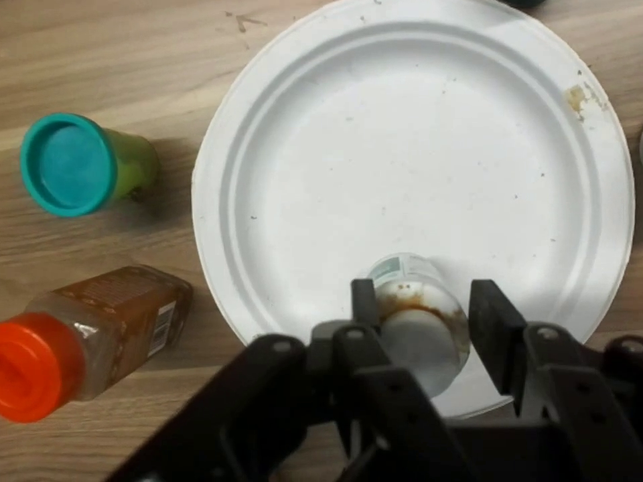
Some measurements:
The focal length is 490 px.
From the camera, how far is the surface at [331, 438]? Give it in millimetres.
about 295 millimetres
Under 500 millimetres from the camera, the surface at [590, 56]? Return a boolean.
true
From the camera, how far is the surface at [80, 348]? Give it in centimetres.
about 21.2 centimetres
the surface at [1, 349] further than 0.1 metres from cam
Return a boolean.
true
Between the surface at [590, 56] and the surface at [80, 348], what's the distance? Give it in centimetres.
about 26.8 centimetres
